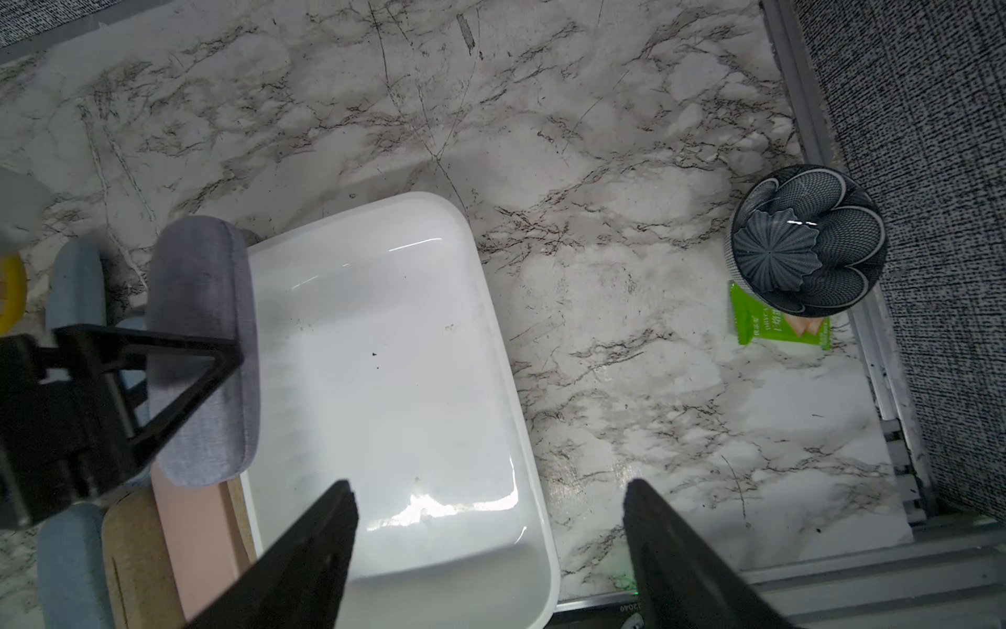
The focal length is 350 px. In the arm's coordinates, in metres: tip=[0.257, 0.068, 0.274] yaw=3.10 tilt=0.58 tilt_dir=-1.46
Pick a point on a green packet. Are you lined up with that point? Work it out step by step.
Green packet: at (760, 320)
Where the gripper would land: (517, 403)
Gap right in the image ≈ 0.221 m
Gap up in the image ≈ 0.067 m
Image right, in the arm's axes = (cos(yaw), sin(yaw)) = (cos(3.10), sin(3.10)) = (-0.999, 0.042)
Image up, in the arm's axes = (-sin(yaw), cos(yaw)) = (-0.042, -0.999)
Move = gap right × image right + gap up × image up = 0.221 × (-0.999, 0.042) + 0.067 × (-0.042, -0.999) = (-0.224, -0.058) m
Target = tip + move = (0.257, 0.068) + (-0.224, -0.058) = (0.033, 0.010) m
Distance to move = √((-0.224)² + (-0.058)²) = 0.231 m
Lined up (within 0.02 m)? 0.231 ≥ 0.02, so no
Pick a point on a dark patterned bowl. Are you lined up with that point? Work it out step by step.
Dark patterned bowl: at (805, 247)
Where the gripper would land: (517, 403)
Gap right in the image ≈ 0.262 m
Gap up in the image ≈ 0.129 m
Image right, in the arm's axes = (cos(yaw), sin(yaw)) = (cos(3.10), sin(3.10)) = (-0.999, 0.042)
Image up, in the arm's axes = (-sin(yaw), cos(yaw)) = (-0.042, -0.999)
Move = gap right × image right + gap up × image up = 0.262 × (-0.999, 0.042) + 0.129 × (-0.042, -0.999) = (-0.267, -0.118) m
Target = tip + move = (0.257, 0.068) + (-0.267, -0.118) = (-0.010, -0.050) m
Distance to move = √((-0.267)² + (-0.118)²) = 0.292 m
Lined up (within 0.02 m)? 0.292 ≥ 0.02, so no
